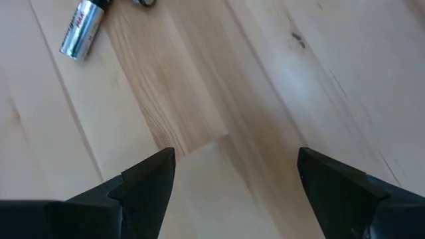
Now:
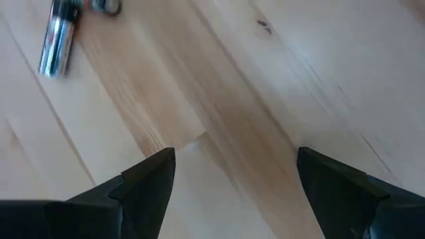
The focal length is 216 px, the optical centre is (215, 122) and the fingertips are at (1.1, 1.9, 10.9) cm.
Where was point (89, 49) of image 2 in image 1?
[115, 35]
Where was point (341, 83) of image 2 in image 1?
[365, 100]
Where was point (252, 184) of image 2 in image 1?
[267, 190]
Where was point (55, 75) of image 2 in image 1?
[76, 57]
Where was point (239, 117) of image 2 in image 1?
[263, 122]
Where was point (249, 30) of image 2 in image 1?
[283, 42]
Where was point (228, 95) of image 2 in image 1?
[254, 101]
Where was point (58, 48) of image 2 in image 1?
[84, 30]
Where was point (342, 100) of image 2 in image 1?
[364, 115]
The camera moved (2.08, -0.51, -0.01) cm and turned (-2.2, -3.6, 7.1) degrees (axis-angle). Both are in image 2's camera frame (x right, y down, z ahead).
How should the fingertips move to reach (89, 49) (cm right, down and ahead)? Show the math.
In image 1: (115, 35)
Lens distortion: small
Without the rotation = (115, 35) rotated by (2.2, 3.6, -7.1) degrees = (119, 40)
Parallax in x = 119 - 89 = 30 px
Pixels from centre = 119 - 215 = -96 px
Depth = (focal length * move right - pixels from centre * move ahead) / parallax = (216 * 2.08 - (-96) * (-0.01)) / 30 = (449.28 - 0.96) / 30 = 448.32 / 30 = 14.9 cm
Right of the camera = (x - centre x) * depth / focal length = (89 - 215) * 14.9 / 216 = -8.7 cm
Down from the camera = (y - centre y) * depth / focal length = (49 - 122) * 14.9 / 216 = -5.0 cm
Offset = (right, down, depth) - fingertips = (-8.7, -5.0, 14.9) - (1.1, 1.9, 10.9) = (-9.8, -6.9, 4.0) cm
Between the fingers? no
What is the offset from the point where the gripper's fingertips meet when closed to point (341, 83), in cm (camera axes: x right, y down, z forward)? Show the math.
In image 1: (365, 100)
Lens distortion: small
Without the rotation = (365, 100) rotated by (2.2, 3.6, -7.1) degrees = (382, 70)
Parallax in x = 382 - 341 = 41 px
Pixels from centre = 382 - 215 = 167 px
Depth = (focal length * move right - pixels from centre * move ahead) / parallax = (216 * 2.08 - 167 * (-0.01)) / 41 = (449.28 - (-1.67)) / 41 = 450.95 / 41 = 11.0 cm
Right of the camera = (x - centre x) * depth / focal length = (341 - 215) * 11.0 / 216 = 6.4 cm
Down from the camera = (y - centre y) * depth / focal length = (83 - 122) * 11.0 / 216 = -2.0 cm
Offset = (right, down, depth) - fingertips = (6.4, -2.0, 11.0) - (1.1, 1.9, 10.9) = (5.3, -3.9, 0.1) cm
Between the fingers? no
